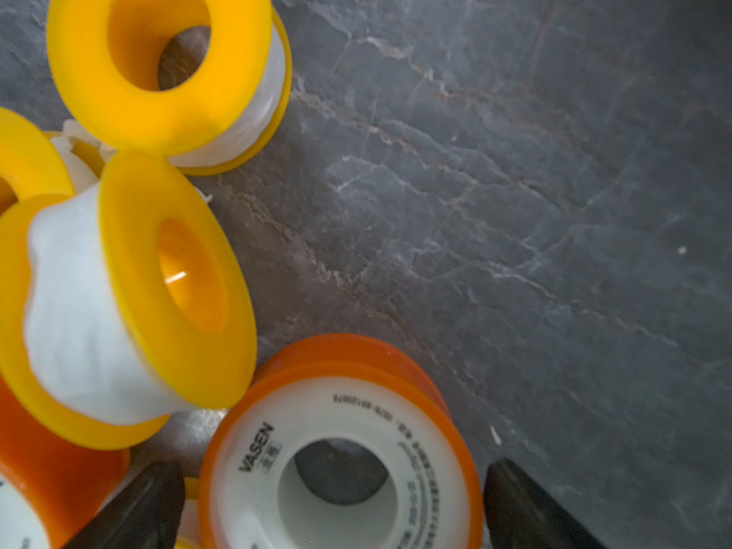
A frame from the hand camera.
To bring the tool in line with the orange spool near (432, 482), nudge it right.
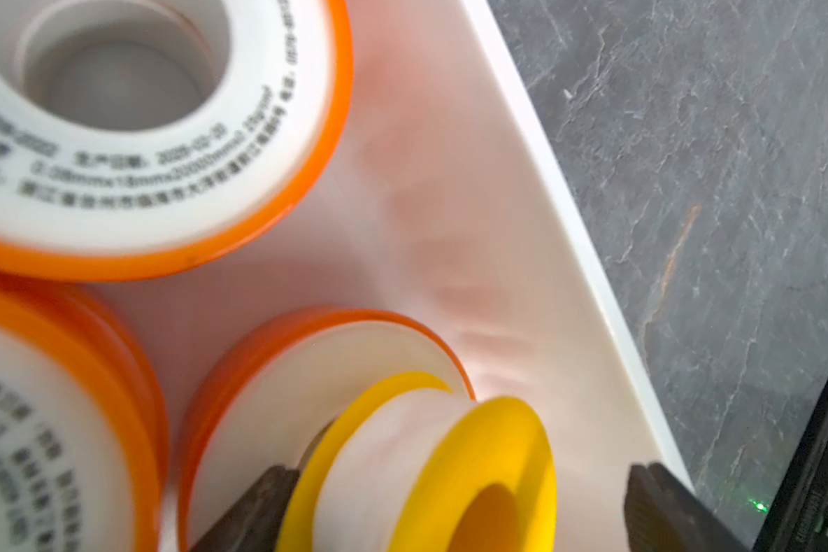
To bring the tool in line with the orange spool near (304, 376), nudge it left.
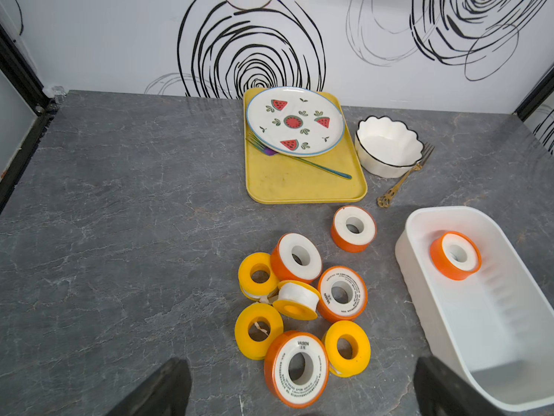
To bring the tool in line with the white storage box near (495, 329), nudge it right.
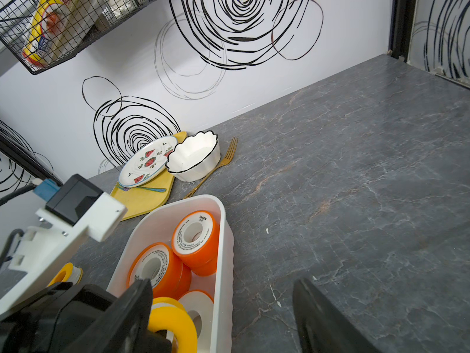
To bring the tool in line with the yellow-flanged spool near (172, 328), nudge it left.
